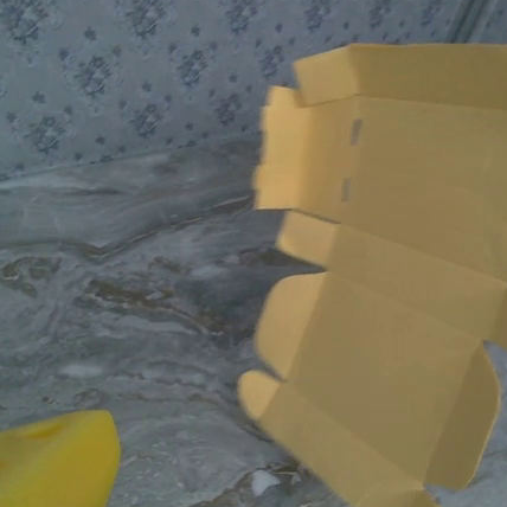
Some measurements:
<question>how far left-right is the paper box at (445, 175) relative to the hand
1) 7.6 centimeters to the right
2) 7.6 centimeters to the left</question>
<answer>1</answer>
